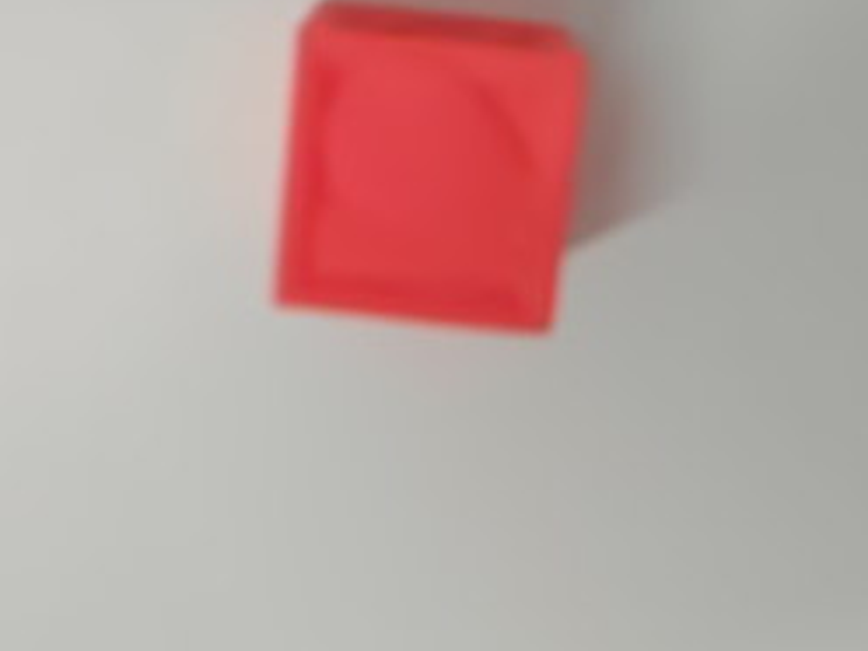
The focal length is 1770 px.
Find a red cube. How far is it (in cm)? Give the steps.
Position in the image: (435, 124)
Edges: (291, 151), (573, 182)
Span in pixels = sqrt((573 - 291)^2 + (182 - 151)^2) = 284 px
Physical span: about 5.3 cm
Depth = focal length * physical span / span in pixels = 1770 * 5.3 / 284 = 33.0 cm
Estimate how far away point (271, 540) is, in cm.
40.3
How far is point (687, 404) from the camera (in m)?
0.393
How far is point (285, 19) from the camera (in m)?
0.369
